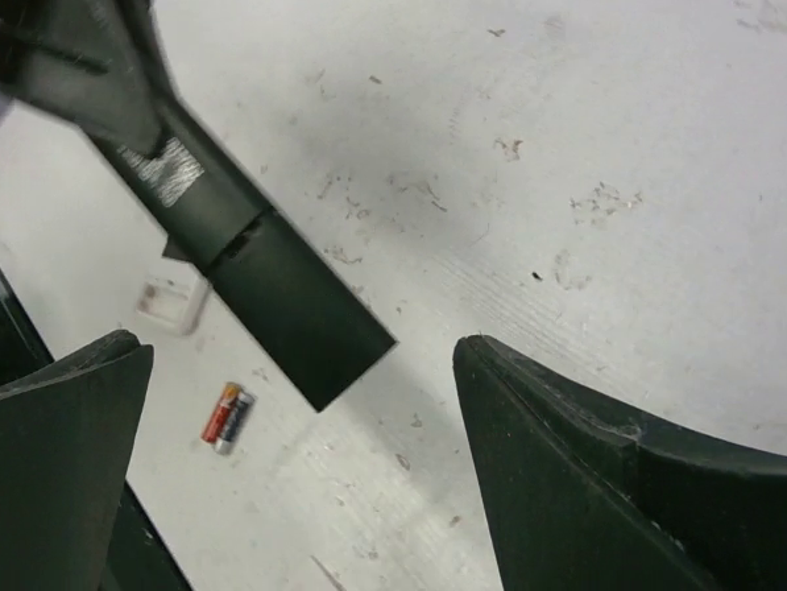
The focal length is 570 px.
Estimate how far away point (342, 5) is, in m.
0.482
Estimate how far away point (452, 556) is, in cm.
30.7
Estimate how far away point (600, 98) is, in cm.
35.5
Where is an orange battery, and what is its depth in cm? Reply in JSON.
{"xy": [231, 392], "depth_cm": 39.8}
